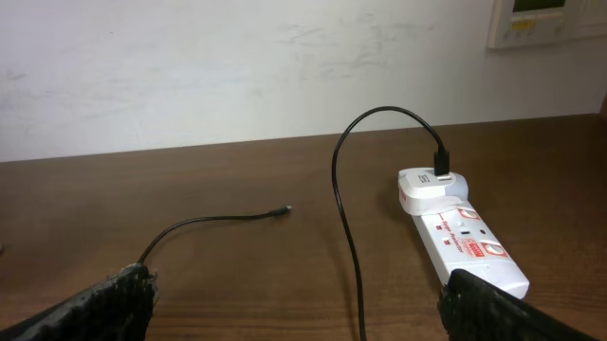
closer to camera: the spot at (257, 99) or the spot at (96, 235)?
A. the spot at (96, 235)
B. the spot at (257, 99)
A
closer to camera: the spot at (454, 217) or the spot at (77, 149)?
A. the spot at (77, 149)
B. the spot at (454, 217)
B
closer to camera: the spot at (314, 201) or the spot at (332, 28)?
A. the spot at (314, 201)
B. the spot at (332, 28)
A
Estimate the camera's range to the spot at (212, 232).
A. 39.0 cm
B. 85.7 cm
A
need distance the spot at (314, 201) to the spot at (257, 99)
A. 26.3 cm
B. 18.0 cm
A
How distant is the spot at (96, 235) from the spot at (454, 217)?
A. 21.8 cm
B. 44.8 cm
B
